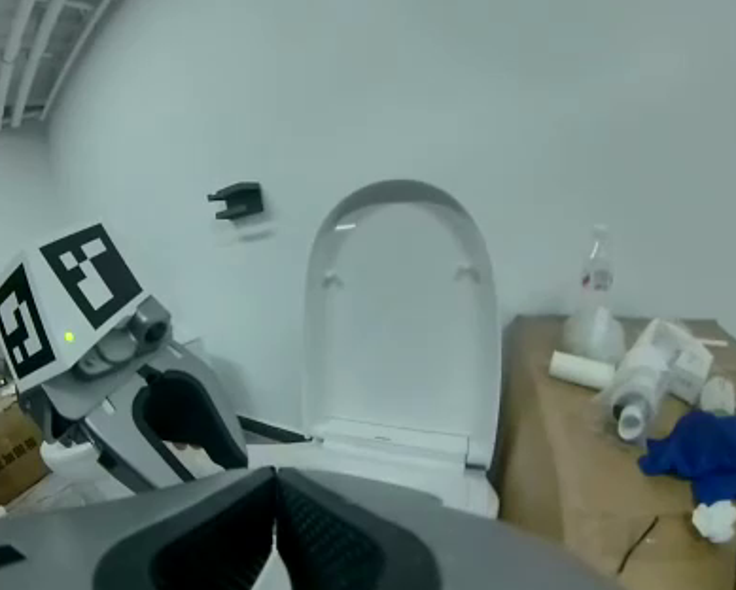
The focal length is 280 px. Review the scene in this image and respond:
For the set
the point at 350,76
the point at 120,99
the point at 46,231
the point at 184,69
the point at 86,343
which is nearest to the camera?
the point at 86,343

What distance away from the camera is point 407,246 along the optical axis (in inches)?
21.89

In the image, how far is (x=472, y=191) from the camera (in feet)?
2.35

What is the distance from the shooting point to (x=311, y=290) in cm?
59.0

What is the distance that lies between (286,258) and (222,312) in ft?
1.45

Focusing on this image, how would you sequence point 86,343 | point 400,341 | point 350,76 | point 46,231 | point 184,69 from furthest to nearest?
point 46,231
point 184,69
point 350,76
point 400,341
point 86,343

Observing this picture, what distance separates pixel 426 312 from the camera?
556 millimetres

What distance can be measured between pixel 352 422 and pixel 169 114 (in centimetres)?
137.0

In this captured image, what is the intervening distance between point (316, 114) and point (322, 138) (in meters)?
0.08

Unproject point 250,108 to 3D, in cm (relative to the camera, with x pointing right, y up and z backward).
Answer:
(-35.4, 64.1, -82.5)

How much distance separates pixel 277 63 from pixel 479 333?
0.95 meters

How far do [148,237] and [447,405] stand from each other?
1505 mm

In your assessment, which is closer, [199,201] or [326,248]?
[326,248]

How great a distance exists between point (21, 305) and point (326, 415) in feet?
2.02

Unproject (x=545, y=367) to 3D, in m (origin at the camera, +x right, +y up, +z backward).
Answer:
(0.316, -0.118, -0.483)

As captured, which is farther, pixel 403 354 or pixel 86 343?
pixel 403 354

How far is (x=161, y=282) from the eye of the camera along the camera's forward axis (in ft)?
4.01

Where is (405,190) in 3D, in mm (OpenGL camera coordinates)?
(74, 193, -534)

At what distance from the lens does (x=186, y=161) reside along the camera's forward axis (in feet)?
3.18

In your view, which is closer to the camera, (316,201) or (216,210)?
(316,201)

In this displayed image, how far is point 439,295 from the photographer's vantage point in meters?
0.55

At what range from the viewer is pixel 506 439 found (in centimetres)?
51.3

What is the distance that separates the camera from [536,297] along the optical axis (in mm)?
721
